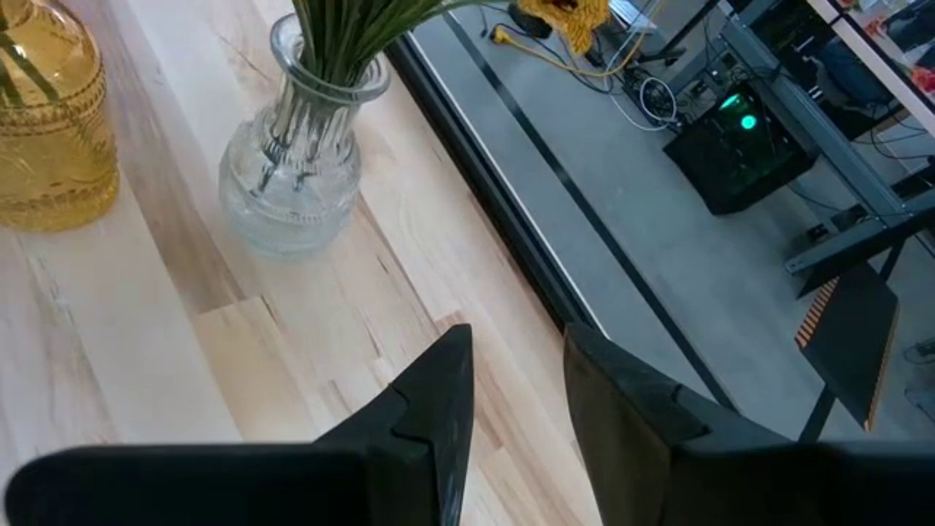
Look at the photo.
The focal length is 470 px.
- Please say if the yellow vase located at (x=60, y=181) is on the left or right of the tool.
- Left
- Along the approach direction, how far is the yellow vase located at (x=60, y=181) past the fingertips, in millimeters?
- 117 millimeters
